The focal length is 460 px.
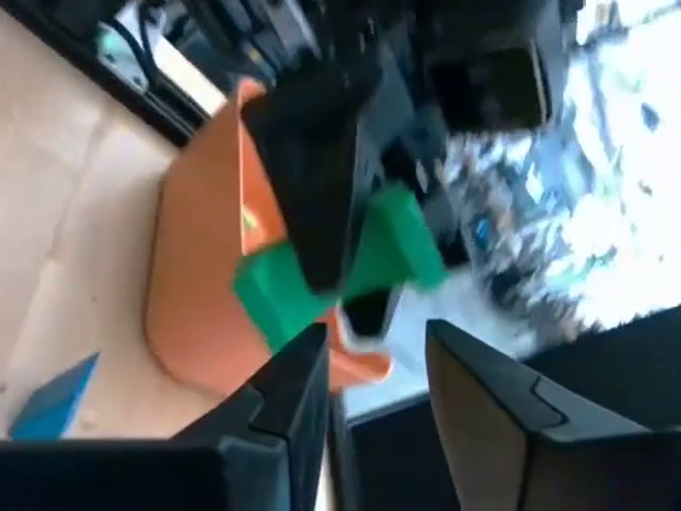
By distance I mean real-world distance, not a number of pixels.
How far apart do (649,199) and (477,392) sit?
4.315m

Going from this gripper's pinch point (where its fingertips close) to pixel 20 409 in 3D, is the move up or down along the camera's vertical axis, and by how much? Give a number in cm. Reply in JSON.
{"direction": "down", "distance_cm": 6.4}

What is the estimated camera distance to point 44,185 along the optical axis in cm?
31.8

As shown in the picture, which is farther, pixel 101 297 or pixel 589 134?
pixel 589 134

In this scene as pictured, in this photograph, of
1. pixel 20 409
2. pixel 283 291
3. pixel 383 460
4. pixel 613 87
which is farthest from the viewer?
pixel 613 87

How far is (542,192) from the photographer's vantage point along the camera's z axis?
3.875 metres

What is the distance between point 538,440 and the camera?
0.056 m

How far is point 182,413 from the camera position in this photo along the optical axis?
1.083ft

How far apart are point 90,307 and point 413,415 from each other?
1391 mm

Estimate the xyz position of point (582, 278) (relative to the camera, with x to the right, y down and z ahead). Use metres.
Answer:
(2.106, 0.203, 4.023)

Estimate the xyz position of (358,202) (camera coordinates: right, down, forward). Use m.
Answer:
(0.006, -0.017, 0.147)

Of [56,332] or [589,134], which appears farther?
[589,134]

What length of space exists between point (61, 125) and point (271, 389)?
0.379 meters

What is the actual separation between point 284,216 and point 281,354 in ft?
0.248

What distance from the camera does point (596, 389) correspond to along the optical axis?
3.865ft

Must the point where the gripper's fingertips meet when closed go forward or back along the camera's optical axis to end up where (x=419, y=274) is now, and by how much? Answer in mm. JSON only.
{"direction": "forward", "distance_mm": 42}

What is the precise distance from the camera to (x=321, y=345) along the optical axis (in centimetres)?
8.9

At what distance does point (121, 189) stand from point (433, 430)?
1332 mm

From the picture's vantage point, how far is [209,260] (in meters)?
0.301

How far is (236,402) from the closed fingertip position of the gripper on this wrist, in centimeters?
5.0

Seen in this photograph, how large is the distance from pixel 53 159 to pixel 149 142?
122 millimetres

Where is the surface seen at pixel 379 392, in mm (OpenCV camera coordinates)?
(210, 743, 2481)

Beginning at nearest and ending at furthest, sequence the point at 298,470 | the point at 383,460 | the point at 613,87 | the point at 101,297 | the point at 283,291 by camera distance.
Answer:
the point at 298,470
the point at 283,291
the point at 101,297
the point at 383,460
the point at 613,87

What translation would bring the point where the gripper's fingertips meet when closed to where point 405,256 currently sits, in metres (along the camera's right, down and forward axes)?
(0.014, -0.019, 0.043)

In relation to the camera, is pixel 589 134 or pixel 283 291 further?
pixel 589 134

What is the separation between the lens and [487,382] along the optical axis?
0.072 m

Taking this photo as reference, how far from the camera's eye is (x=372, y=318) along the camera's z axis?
0.163 m
